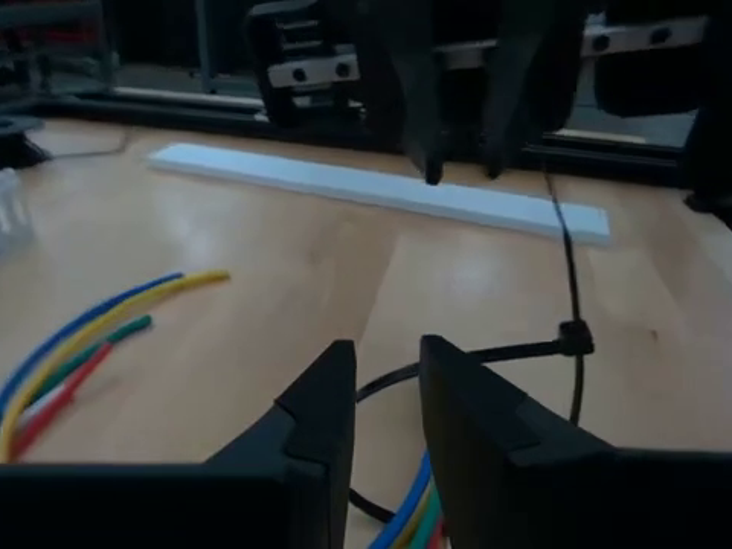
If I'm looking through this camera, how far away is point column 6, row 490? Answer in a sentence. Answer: The distance between the camera and point column 6, row 490 comes out to 33 millimetres.
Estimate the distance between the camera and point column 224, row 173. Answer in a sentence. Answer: The camera sees point column 224, row 173 at a depth of 435 millimetres.
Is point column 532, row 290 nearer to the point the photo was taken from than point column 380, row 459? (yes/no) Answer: No.
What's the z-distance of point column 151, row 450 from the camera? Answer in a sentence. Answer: From the lens, point column 151, row 450 is about 186 millimetres away.
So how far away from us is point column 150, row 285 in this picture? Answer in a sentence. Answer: Point column 150, row 285 sits 278 millimetres from the camera.
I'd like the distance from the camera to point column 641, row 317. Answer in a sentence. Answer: Seen from the camera, point column 641, row 317 lies at a depth of 290 millimetres.
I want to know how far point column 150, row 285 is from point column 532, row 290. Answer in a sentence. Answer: Between point column 150, row 285 and point column 532, row 290, the distance is 228 millimetres.
